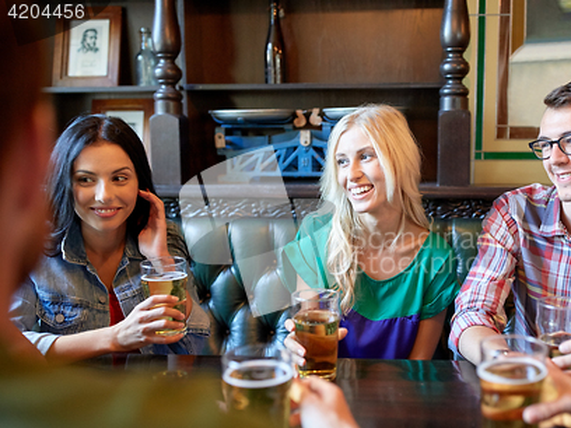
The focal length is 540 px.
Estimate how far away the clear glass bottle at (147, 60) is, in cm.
246.5
